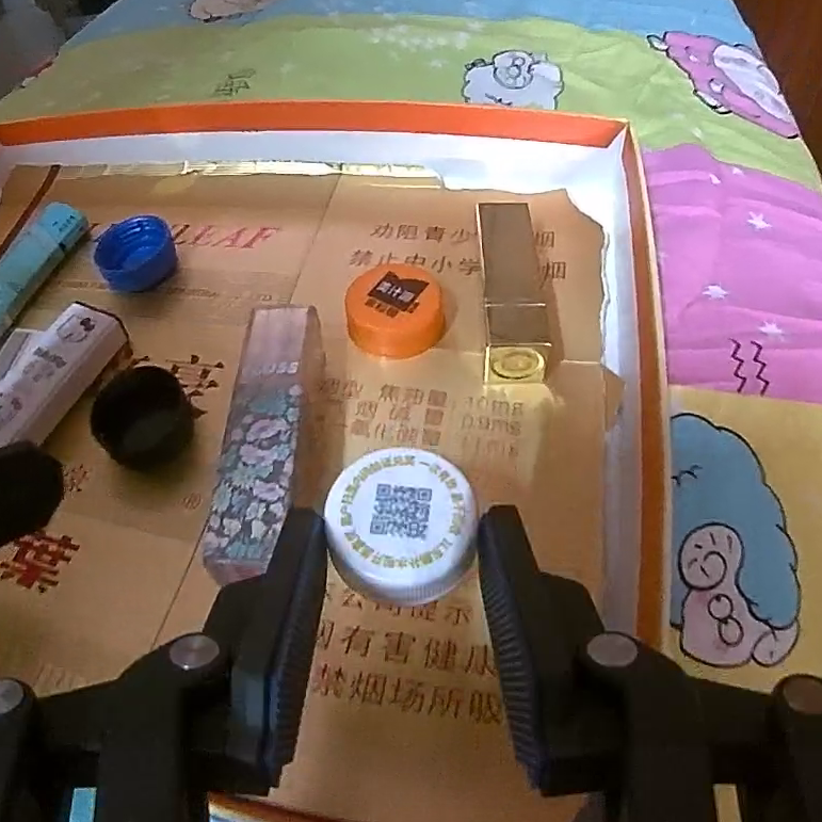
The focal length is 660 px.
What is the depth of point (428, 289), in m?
0.196
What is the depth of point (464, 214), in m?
0.237
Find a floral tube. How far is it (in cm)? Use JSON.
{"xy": [259, 446], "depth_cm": 15.5}
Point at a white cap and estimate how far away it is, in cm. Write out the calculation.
Pixel: (403, 522)
Edges: (326, 526), (476, 526)
Apparent size = 476 − 326 = 150 px
Actual size ≈ 2.7 cm
Depth = focal length × actual size / apparent size = 660 × 2.7 / 150 = 11.9 cm
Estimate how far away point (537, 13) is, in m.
0.353
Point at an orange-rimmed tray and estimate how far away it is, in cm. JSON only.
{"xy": [648, 382], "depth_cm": 15.7}
